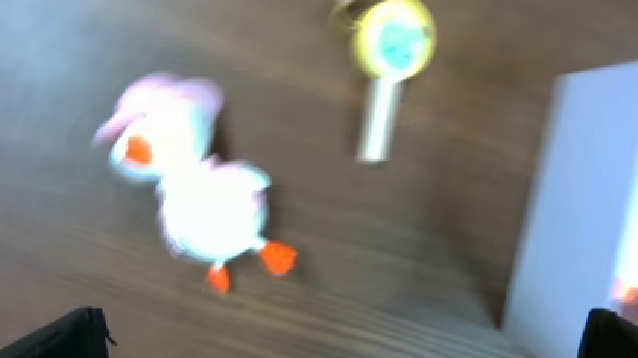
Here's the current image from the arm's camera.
Along the camera's viewing axis, the point at 577,25 is 34.1 centimeters out.
As far as I can tell, the point at 385,37 is 29.5 centimeters from the camera.
Seen from the camera, the point at 608,90 lies at a depth of 29.3 centimeters.
As far as I can tell, the point at 249,38 is 30.1 centimeters from the camera.
The depth at the point at 451,349 is 34.1 centimeters.
Looking through the camera, the point at 369,336 is about 32.9 centimeters away.
The depth of the point at 292,46 is 30.5 centimeters.
